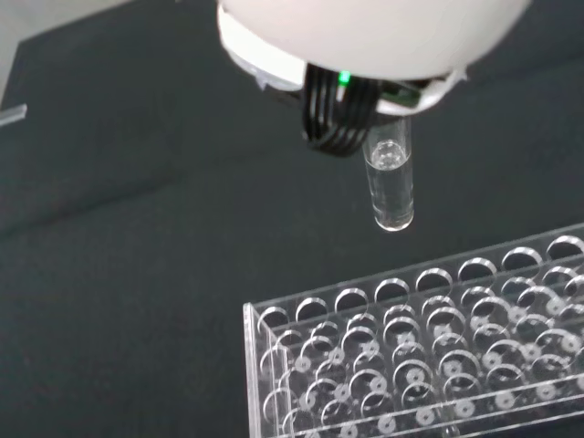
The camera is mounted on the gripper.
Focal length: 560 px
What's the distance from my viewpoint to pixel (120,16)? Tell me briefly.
71.0 centimeters.
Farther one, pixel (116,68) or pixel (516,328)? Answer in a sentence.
That would be pixel (116,68).
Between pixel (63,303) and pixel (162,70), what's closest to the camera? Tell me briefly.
pixel (63,303)
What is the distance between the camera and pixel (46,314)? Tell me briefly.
Around 47.2 centimeters.
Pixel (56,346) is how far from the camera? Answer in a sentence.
It's about 45.1 centimeters away.
